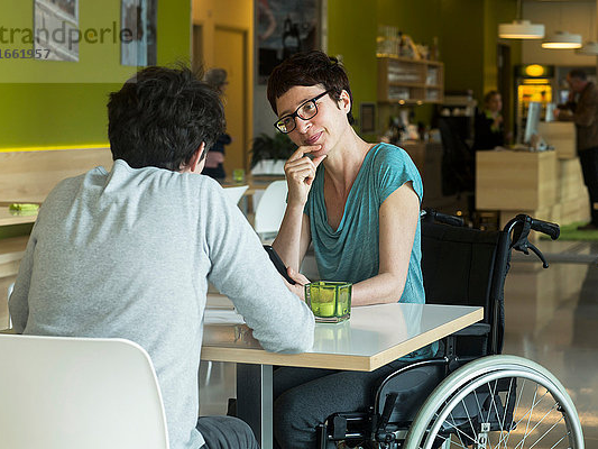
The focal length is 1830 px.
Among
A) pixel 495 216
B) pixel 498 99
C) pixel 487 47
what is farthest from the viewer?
pixel 487 47

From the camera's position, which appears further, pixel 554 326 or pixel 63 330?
pixel 554 326

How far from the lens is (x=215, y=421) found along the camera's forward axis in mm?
3653

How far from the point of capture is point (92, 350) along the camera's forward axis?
2.83m

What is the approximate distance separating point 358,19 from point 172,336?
19.1 meters

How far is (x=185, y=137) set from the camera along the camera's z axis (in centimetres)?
344

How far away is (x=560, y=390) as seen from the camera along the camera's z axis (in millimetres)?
4344

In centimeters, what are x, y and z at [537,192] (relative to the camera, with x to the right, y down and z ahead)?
(235, -31, 1799)

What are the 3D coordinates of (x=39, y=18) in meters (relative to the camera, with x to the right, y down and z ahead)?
(-1.62, -1.28, 11.41)

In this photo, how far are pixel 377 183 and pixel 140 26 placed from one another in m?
8.97

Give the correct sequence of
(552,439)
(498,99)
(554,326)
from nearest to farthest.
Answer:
1. (552,439)
2. (554,326)
3. (498,99)

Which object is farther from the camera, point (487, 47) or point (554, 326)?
point (487, 47)

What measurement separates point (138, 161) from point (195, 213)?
0.91 ft

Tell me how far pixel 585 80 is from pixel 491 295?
50.3ft

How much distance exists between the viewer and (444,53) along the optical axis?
29863 mm

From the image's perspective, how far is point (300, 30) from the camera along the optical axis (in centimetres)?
2010

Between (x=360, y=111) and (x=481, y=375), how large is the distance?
1813cm

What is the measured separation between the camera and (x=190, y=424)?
329cm

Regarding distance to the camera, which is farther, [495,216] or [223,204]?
[495,216]

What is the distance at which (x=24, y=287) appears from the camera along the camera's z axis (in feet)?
11.6

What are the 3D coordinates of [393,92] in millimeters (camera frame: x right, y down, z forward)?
(1239, -1733, 24030)

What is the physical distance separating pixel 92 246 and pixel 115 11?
982 cm

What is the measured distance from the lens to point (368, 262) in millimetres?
4767
